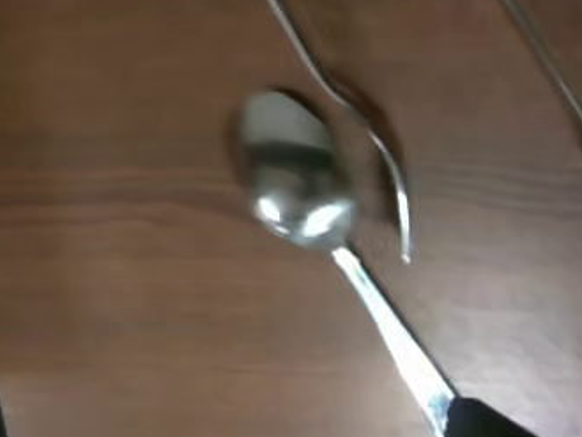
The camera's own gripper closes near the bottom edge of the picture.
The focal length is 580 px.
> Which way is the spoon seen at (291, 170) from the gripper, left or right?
right
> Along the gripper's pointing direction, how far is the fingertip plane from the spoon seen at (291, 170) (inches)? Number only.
6.0
